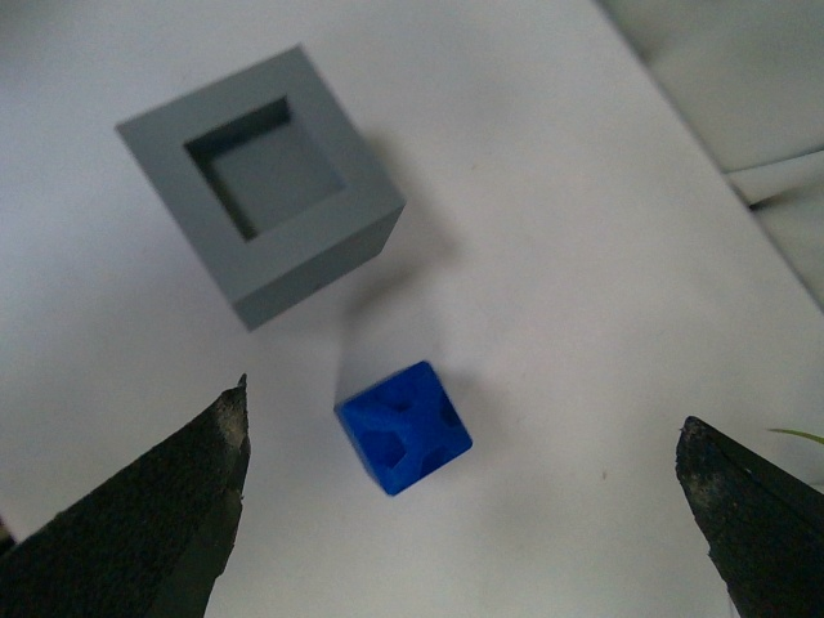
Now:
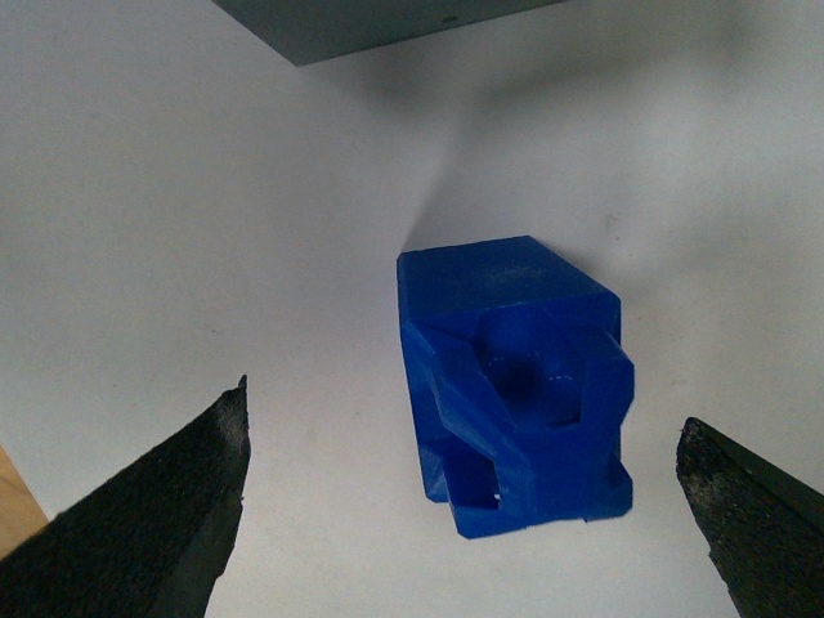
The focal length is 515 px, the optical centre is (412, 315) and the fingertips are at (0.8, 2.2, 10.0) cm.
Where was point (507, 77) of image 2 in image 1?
[355, 301]
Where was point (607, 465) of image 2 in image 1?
[440, 411]
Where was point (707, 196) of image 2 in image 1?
[478, 315]
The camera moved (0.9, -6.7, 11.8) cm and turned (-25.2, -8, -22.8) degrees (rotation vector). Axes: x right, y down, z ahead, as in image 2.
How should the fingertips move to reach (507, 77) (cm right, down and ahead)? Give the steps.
Match in image 1: (355, 301)
Lens distortion: small, but there's too little parallax to triangulate reliably
Depth by eye ≈ 15.1 cm
Right of the camera = (x - centre x) · depth / focal length = (507 - 412) · 15.1 / 515 = 2.8 cm
Down from the camera = (y - centre y) · depth / focal length = (77 - 315) · 15.1 / 515 = -7.0 cm
From the fingertips = (right, down, depth) - fingertips = (2.8, -7.0, 15.1) - (0.8, 2.2, 10.0) = (2.0, -9.2, 5.1) cm
Is that point where the fingertips would close? no
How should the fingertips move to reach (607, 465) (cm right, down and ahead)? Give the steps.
Match in image 1: (440, 411)
Lens distortion: small
With the camera's turn undone = (440, 411) rotated by (25.2, 8, 22.8) degrees = (518, 204)
Disparity in y = 204 - 465 = -261 px
Pixels from centre = 204 - 315 = -111 px
Depth = (focal length · move down - pixels from centre · move ahead) / disparity = (515 · (-6.7) - (-111) · 11.8) / (-261) = (-3450.5 - (-1309.8)) / (-261) = -2140.7 / (-261) = 8.2 cm
Right of the camera = (x - centre x) · depth / focal length = (607 - 412) · 8.2 / 515 = 3.1 cm
Down from the camera = (y - centre y) · depth / focal length = (465 - 315) · 8.2 / 515 = 2.4 cm
From the fingertips = (right, down, depth) - fingertips = (3.1, 2.4, 8.2) - (0.8, 2.2, 10.0) = (2.3, 0.2, -1.8) cm
Is that point where the fingertips would close? maybe
